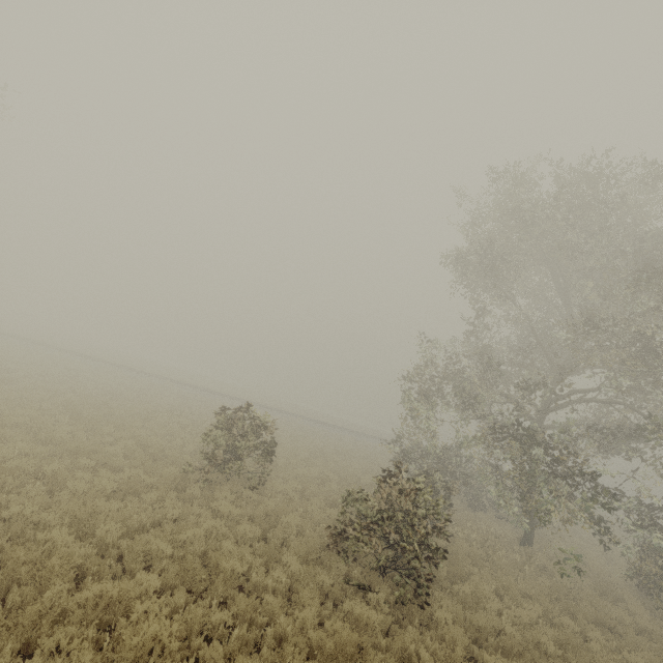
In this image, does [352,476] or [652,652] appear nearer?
[652,652]

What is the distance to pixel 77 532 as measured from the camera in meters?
7.46

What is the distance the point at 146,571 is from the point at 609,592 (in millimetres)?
16663

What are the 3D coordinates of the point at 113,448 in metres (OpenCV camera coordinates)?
(-7.96, 4.25, 12.10)

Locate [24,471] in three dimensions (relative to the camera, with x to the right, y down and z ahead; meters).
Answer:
(-8.34, 3.81, 9.00)

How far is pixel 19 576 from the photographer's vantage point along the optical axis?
17.7 feet

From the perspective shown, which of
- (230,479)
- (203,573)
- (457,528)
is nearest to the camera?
(203,573)

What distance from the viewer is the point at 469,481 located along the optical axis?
2038 cm

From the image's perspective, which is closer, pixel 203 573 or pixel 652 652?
pixel 203 573

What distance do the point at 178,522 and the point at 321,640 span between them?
15.1 feet

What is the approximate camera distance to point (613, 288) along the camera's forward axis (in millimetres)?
13797

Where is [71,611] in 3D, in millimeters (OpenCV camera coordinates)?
(-4198, 4534, 5363)

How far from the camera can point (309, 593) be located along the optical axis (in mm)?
7020

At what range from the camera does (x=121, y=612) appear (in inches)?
221

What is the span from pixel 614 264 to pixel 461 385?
8229mm

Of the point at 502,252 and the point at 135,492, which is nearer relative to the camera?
the point at 135,492

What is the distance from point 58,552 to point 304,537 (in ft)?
20.4

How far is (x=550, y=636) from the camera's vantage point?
8.58m

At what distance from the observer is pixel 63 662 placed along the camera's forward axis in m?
4.57

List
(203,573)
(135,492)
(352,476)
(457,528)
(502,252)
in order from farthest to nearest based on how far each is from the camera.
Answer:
(352,476), (502,252), (457,528), (135,492), (203,573)

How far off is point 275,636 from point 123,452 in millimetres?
9247
